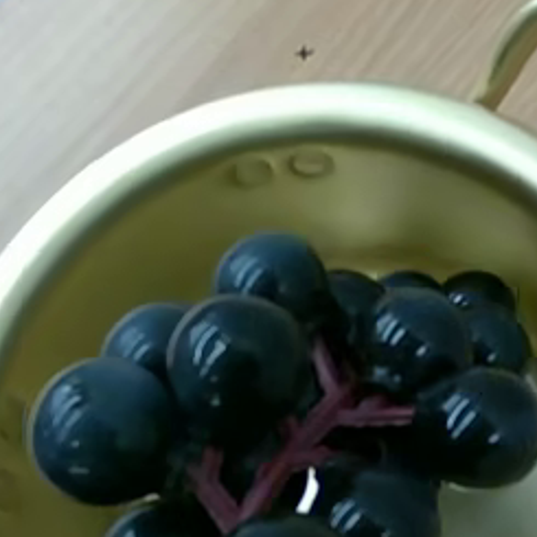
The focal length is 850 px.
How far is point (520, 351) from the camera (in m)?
0.156
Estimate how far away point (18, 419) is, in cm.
19.2
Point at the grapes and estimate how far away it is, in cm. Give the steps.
Location: (266, 389)
Endpoints: (175, 398), (302, 334)
Size in the image = √((302 − 175)² + (398 − 334)²) = 142 px
Actual size ≈ 2.1 cm
Depth = focal length × actual size ÷ size in the image = 850 × 2.1 ÷ 142 = 12.6 cm
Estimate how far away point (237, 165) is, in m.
0.190
